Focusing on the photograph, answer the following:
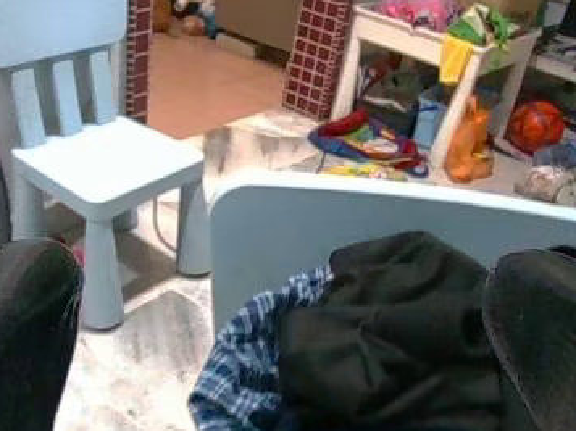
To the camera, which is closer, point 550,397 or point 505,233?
point 550,397

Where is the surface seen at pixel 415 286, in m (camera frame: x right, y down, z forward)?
(0.094, 0.053, 0.497)

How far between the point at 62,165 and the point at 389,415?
102.6cm

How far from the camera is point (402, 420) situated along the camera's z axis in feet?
1.16

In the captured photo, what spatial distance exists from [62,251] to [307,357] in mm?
286

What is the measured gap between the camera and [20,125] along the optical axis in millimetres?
1248

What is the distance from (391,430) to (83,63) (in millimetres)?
1169

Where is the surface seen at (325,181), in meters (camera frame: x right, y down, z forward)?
(0.030, -0.028, 0.558)

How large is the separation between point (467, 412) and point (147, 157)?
1035 mm

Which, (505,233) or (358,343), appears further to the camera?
(505,233)

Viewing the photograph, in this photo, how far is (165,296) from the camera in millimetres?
1391

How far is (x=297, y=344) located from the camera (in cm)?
38.8

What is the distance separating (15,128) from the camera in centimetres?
128.1

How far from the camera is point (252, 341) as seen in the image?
0.45m

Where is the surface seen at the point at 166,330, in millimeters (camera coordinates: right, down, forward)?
(-243, 230, 1310)

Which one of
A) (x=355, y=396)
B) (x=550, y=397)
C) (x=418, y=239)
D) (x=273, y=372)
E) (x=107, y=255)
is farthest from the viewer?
(x=107, y=255)

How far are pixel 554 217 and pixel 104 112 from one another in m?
1.05

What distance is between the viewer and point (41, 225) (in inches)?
51.62

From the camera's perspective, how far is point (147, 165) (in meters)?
1.27

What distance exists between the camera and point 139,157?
129.3 cm

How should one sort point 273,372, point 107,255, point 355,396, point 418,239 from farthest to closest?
point 107,255 → point 418,239 → point 273,372 → point 355,396

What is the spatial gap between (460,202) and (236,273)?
19.9cm
